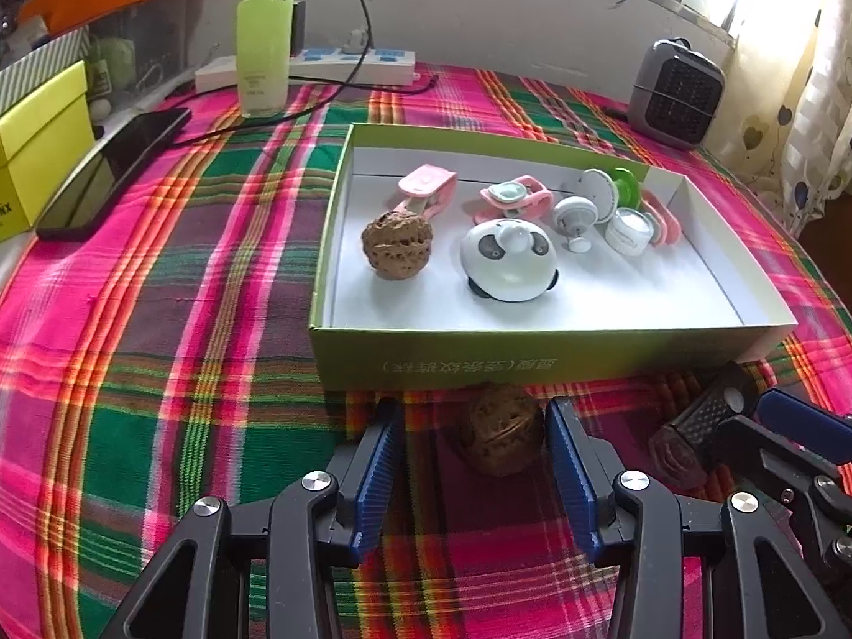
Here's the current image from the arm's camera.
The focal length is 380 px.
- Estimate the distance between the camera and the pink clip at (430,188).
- about 17.8 centimetres
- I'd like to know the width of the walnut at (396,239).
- about 3.0 centimetres
